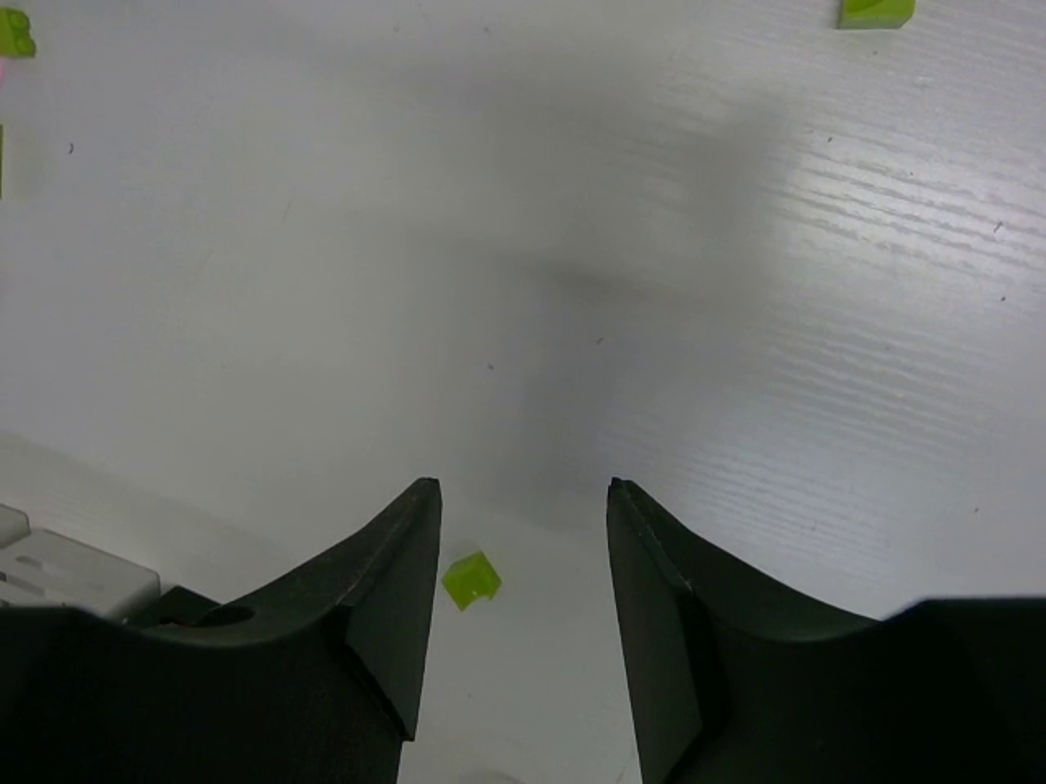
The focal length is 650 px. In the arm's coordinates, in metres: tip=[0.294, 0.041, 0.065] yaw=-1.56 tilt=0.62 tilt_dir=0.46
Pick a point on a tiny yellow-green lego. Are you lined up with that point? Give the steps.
Tiny yellow-green lego: at (473, 579)
Where the gripper would land if lowered straight down: (595, 393)
Error right in the image: about -0.046 m
Error up in the image: about -0.079 m
Image right, in the arm's axes = (cos(yaw), sin(yaw)) = (cos(-1.56), sin(-1.56)) = (0.011, -1.000)
Image up, in the arm's axes = (-sin(yaw), cos(yaw)) = (1.000, 0.011)
Move = error right * image right + error up * image up = -0.046 * (0.011, -1.000) + (-0.079) * (1.000, 0.011) = (-0.080, 0.045) m
New position = tip + move = (0.294, 0.041) + (-0.080, 0.045) = (0.214, 0.086) m
Distance to move = sqrt((-0.080)^2 + 0.045^2) = 0.092 m
Lined up (within 0.02 m)? 0.092 >= 0.02, so no
